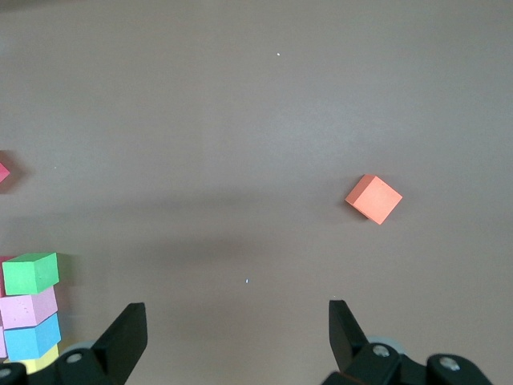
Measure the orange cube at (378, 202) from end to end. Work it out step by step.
True span ≈ 7.5 cm
Edges: (357, 185), (391, 212)
Apparent span = √((391 - 357)² + (212 - 185)²) = 43 px
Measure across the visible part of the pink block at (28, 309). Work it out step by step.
True span ≈ 5.9 cm
Edges: (25, 295), (32, 326)
Apparent span = √((32 - 25)² + (326 - 295)²) = 32 px
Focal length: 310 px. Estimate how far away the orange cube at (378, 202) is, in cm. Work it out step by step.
Distance from the camera = focal length · true span / apparent span = 310 · 7.5 / 43 = 54.1 cm
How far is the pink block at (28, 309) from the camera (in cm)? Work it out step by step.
Distance from the camera = focal length · true span / apparent span = 310 · 5.9 / 32 = 57.2 cm
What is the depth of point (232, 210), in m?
0.594
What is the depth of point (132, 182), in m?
0.594
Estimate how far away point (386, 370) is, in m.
0.094
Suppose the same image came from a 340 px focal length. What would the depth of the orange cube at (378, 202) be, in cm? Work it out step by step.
Distance from the camera = focal length · true span / apparent span = 340 · 7.5 / 43 = 59.3 cm
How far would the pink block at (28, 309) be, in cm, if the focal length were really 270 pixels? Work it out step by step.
Distance from the camera = focal length · true span / apparent span = 270 · 5.9 / 32 = 49.8 cm
